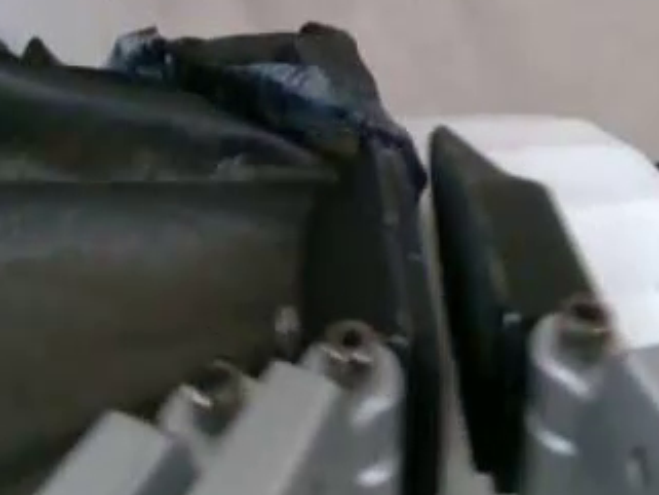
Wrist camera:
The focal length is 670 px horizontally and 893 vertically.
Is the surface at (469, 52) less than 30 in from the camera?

yes

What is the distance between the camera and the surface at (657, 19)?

That's 507 mm.

